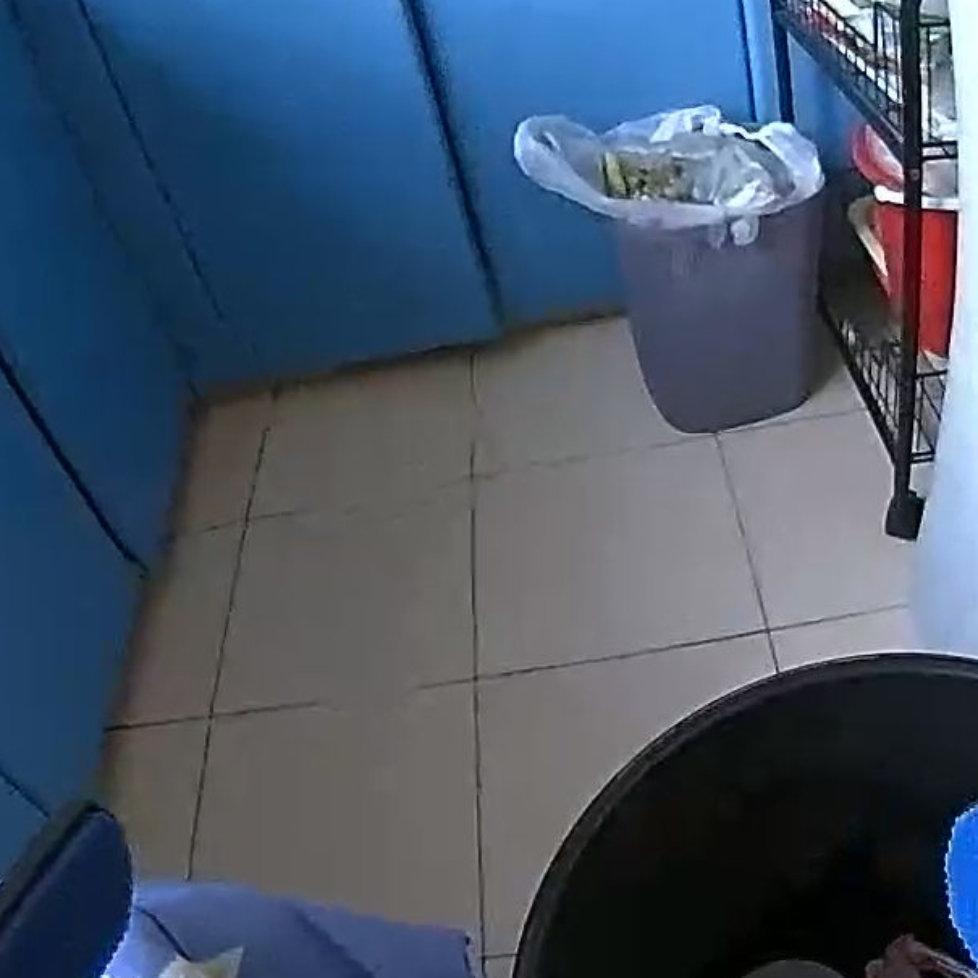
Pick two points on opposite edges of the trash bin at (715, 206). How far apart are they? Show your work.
Physical size ≈ 38.0 cm
Opposite edges: (666, 116), (685, 432)
Size in pixels = √((685 − 666)² + (432 − 116)²) = 317 px
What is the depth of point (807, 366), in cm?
115.0
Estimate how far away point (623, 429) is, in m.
1.218
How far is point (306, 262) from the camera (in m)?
1.238
